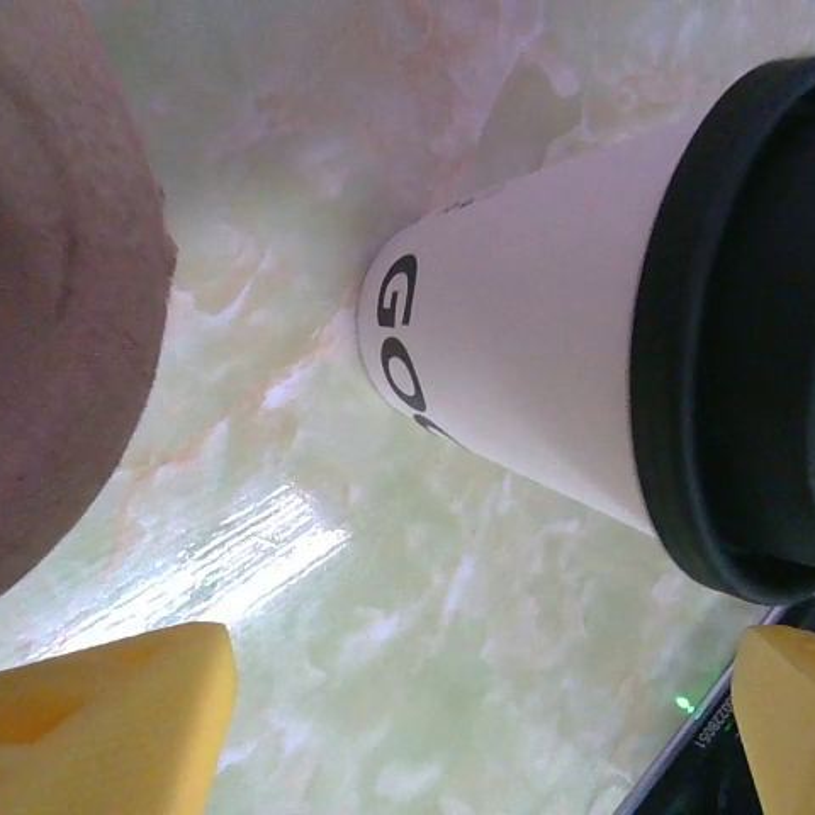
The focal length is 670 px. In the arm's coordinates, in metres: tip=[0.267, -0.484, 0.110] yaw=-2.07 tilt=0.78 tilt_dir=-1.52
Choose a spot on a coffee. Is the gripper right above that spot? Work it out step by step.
Coffee: pixel (525, 364)
Going straight down, the gripper lands at: (245, 486)
Gap right in the picture ≈ 0.019 m
Gap up in the picture ≈ 0.034 m
Picture right, in the arm's axes = (cos(yaw), sin(yaw)) = (cos(-2.07), sin(-2.07)) = (-0.479, -0.878)
Picture up, in the arm's axes = (-sin(yaw), cos(yaw)) = (0.878, -0.479)
Move = gap right * picture right + gap up * picture up = 0.019 * (-0.479, -0.878) + 0.034 * (0.878, -0.479) = (0.021, -0.033) m
Goal = tip + move = (0.267, -0.484) + (0.021, -0.033) = (0.288, -0.517) m
Distance to move = sqrt(0.021^2 + (-0.033)^2) = 0.039 m
Lined up (within 0.02 m)? 0.039 >= 0.02, so no
